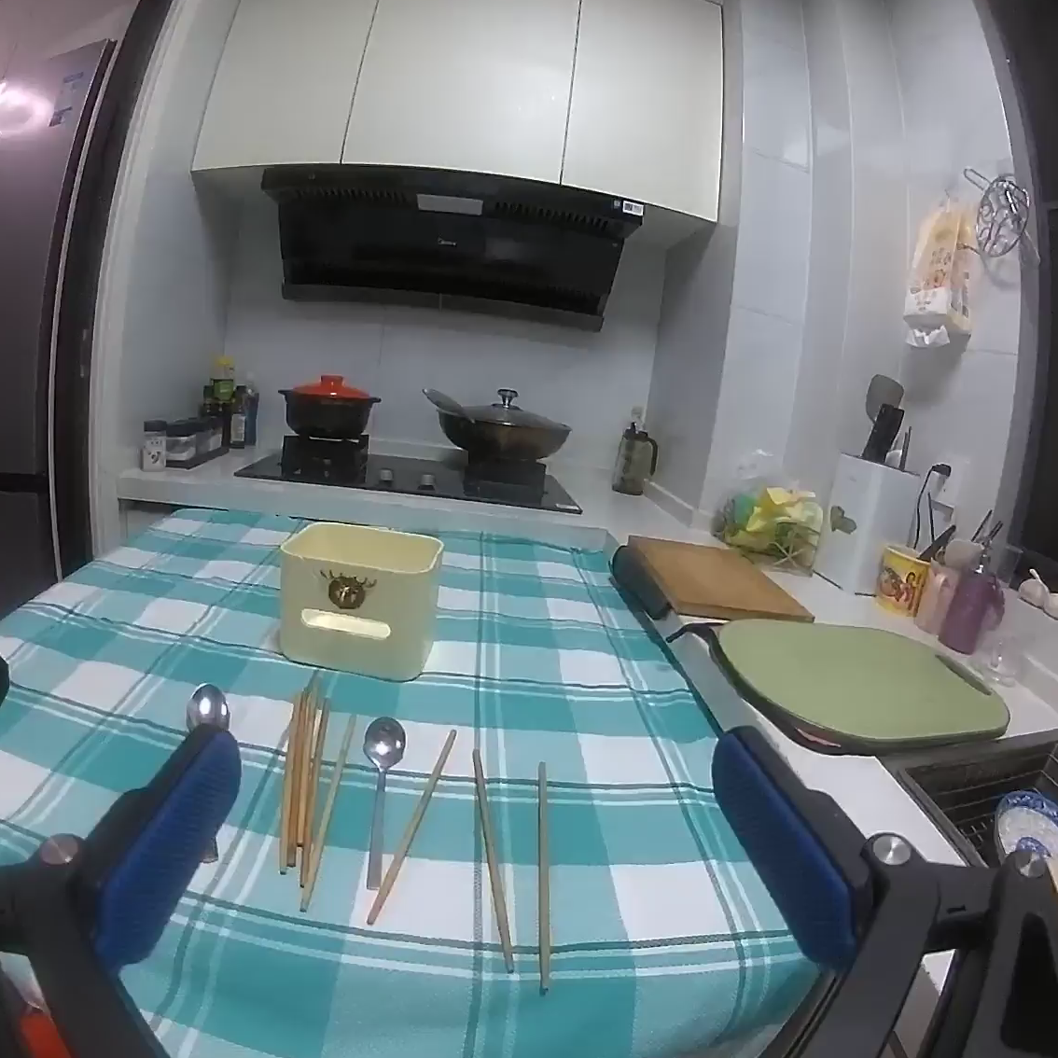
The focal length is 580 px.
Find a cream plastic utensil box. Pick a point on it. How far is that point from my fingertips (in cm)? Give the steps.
Where the fingertips would meet: at (478, 714), depth ≈ 12.9 cm
Cream plastic utensil box: at (355, 587), depth ≈ 55.9 cm
Forward = object depth - fingertip depth = 55.9 - 12.9 = 43.0 cm
Right of the fingertips ≈ -11.8 cm
Down from the fingertips ≈ -0.6 cm
Straight-line distance = √(forward² + right² + down²) = √(43.0² + (-11.8)² + (-0.6)²) = 44.6 cm
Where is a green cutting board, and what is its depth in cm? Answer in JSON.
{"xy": [854, 688], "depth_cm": 50.5}
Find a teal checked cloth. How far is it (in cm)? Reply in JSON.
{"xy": [284, 1012], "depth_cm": 22.5}
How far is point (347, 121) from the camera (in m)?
0.998
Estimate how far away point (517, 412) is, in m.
1.303
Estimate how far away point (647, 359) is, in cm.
154.0
